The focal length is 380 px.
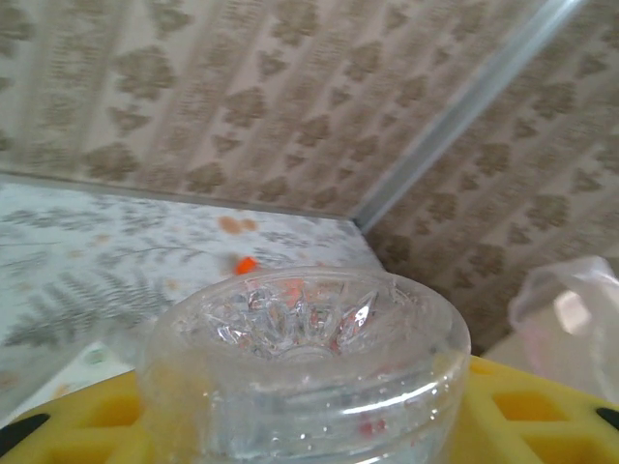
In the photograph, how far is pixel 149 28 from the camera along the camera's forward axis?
1.312ft

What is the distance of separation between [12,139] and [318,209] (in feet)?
1.78

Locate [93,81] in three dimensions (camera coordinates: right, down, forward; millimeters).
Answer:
(-244, -168, 414)

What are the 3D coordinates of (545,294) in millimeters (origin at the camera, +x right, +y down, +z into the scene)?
(282, 75, 451)

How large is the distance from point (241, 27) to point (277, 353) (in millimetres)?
447

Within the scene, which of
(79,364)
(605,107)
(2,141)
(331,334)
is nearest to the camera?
(331,334)

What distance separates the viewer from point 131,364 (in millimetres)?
308

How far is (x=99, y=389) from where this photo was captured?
72mm

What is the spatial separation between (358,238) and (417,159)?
0.702 feet

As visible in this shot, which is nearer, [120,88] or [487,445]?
[487,445]

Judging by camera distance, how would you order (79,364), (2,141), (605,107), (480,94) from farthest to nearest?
(480,94) → (605,107) → (2,141) → (79,364)

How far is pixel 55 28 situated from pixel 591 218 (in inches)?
30.17

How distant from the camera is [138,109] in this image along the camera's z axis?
46.3cm

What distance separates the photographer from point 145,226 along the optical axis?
0.49 meters

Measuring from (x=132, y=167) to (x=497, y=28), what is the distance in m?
0.64

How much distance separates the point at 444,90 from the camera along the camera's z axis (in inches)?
28.08

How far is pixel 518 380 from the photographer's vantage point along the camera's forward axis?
0.07 m

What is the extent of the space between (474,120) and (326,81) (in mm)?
353

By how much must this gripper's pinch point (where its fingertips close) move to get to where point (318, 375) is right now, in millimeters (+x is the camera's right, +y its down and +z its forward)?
(-1, -11, -32)

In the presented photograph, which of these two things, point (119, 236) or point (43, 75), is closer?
point (43, 75)

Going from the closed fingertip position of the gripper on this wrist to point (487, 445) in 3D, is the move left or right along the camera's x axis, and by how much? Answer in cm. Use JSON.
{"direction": "right", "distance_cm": 2.8}

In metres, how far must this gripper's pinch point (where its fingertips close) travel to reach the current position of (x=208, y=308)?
0.03

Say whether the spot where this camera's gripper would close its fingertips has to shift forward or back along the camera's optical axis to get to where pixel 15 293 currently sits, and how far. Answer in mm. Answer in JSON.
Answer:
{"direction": "forward", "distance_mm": 250}

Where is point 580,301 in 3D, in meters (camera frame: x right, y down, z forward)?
(0.288, 0.074, 0.401)

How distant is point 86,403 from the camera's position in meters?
0.07

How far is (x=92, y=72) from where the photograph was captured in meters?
0.41

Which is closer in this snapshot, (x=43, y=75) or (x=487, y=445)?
(x=487, y=445)
